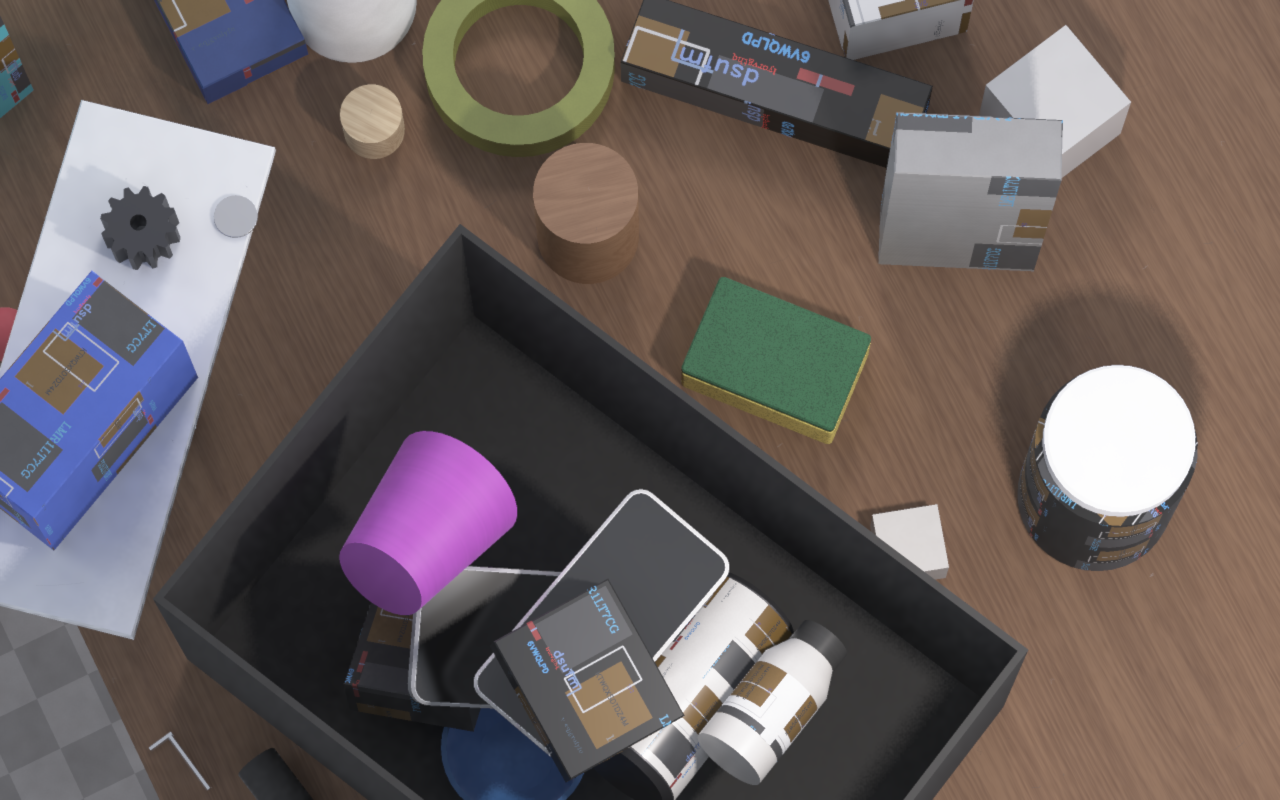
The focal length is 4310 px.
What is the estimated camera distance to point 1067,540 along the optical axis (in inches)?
93.81

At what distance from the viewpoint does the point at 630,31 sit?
99.27 inches

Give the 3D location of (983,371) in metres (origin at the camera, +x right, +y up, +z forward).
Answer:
(0.197, 0.016, 2.470)

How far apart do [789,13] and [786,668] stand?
1.392 feet

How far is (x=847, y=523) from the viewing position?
7.463 feet

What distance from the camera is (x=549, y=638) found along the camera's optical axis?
89.97 inches

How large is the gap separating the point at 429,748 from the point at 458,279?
0.27 meters

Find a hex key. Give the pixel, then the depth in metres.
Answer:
[183,755], 2.415 metres

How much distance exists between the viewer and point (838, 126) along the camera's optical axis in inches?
97.13

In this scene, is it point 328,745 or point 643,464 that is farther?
point 643,464

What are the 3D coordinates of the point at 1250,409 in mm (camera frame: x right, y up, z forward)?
(349, -5, 2464)

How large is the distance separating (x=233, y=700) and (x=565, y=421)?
0.25m

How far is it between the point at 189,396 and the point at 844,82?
42.3cm

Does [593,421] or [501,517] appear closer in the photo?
[501,517]

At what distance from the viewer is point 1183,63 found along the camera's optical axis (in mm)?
2515

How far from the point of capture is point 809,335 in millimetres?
2438

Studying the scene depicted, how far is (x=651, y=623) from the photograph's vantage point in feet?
7.61

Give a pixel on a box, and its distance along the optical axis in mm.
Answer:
(586, 680), 2284 mm
